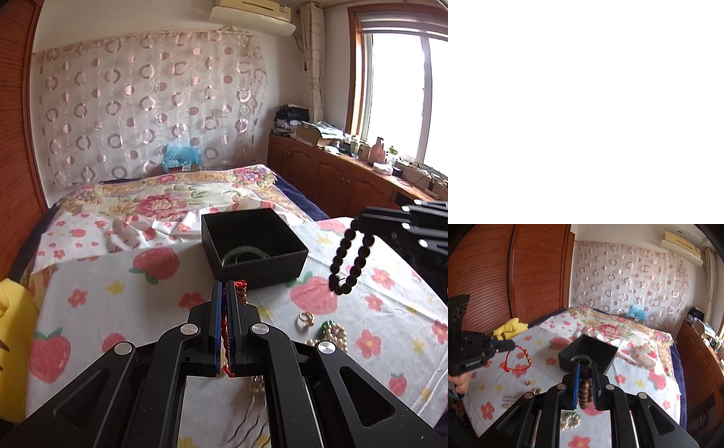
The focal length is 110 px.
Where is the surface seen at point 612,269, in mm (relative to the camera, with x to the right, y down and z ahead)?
(495, -1310, 1623)

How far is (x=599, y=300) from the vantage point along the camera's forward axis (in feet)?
6.732

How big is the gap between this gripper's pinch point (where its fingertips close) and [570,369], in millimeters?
154

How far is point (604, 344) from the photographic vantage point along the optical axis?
32.9cm

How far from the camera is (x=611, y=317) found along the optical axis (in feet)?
4.444

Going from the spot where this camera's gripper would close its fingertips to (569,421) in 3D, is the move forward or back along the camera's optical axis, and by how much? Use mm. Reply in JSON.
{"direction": "forward", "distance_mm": 45}

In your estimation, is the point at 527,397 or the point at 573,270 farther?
the point at 573,270

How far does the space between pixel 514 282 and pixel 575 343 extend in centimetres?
81.5

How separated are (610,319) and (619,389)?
1.291 metres

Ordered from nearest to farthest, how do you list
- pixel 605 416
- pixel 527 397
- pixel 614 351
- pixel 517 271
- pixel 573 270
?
pixel 527 397
pixel 605 416
pixel 614 351
pixel 517 271
pixel 573 270

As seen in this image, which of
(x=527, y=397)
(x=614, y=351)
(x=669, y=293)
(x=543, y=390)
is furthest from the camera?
(x=669, y=293)

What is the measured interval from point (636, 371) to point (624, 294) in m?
1.841

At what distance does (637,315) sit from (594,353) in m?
1.746

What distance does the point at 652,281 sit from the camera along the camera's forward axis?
1.387 m

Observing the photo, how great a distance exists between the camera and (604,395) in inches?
2.94

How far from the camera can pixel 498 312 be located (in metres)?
0.646

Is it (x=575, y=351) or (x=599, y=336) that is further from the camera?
(x=599, y=336)

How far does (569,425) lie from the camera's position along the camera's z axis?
167 mm

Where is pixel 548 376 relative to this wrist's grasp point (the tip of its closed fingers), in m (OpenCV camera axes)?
(-0.104, 0.063, 0.141)

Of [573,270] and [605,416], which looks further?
[573,270]

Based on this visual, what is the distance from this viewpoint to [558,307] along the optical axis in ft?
4.386

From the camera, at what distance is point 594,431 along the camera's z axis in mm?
159

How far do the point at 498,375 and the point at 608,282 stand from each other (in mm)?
2088

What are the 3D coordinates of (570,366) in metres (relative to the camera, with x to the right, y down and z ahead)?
(-0.038, 0.067, 0.264)

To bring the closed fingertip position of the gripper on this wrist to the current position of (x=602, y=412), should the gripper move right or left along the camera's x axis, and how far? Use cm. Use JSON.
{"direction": "right", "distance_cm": 3.7}

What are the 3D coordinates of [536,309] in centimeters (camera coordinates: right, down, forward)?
(-52.2, -32.8, 100.8)

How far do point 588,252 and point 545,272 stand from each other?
1356 mm
